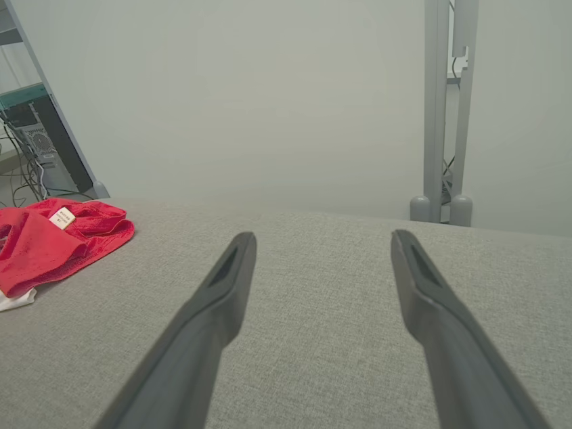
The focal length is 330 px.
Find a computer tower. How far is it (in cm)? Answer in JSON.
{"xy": [32, 116], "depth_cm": 125.2}
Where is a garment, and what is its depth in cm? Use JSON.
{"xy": [13, 254], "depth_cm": 32.8}
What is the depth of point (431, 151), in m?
0.606
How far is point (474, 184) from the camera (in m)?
0.614
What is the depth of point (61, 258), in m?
0.349
